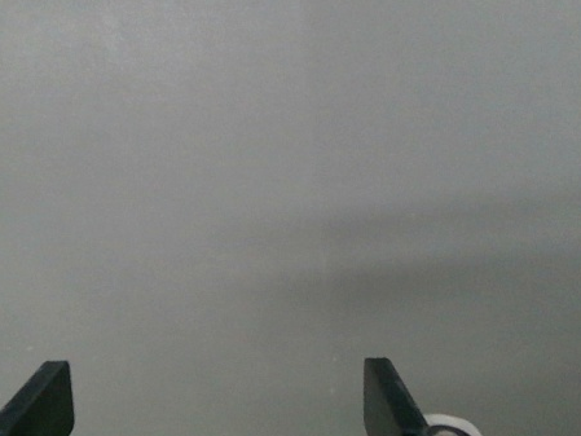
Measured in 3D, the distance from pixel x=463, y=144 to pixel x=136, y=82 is 38.2 cm.
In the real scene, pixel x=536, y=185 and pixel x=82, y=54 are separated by 54.6 cm, point to point.
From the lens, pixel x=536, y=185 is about 61.1 cm away.
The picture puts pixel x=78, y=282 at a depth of 60.2 cm.
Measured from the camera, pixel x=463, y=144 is 59.3 cm away.
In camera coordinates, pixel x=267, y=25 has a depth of 54.6 cm.
